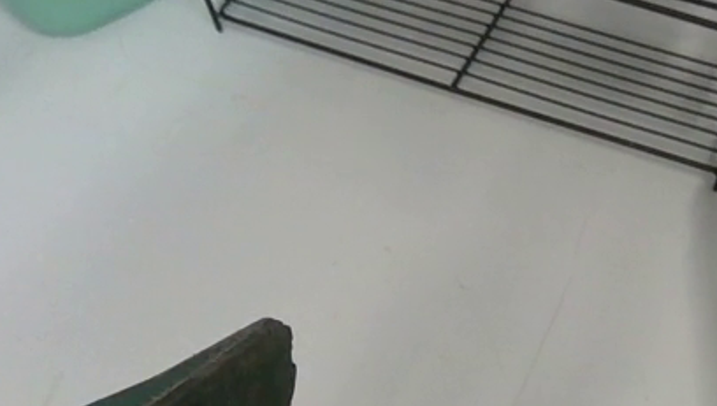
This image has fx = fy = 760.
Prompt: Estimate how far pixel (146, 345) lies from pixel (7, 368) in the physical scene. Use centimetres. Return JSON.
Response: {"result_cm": 8.6}

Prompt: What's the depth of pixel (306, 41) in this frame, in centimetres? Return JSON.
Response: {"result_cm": 64.3}

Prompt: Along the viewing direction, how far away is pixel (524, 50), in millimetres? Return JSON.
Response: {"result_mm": 603}

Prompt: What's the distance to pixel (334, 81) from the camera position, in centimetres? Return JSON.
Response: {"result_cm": 61.5}

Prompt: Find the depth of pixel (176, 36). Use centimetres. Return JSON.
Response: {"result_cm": 67.3}

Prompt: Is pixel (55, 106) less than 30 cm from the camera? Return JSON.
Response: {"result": false}

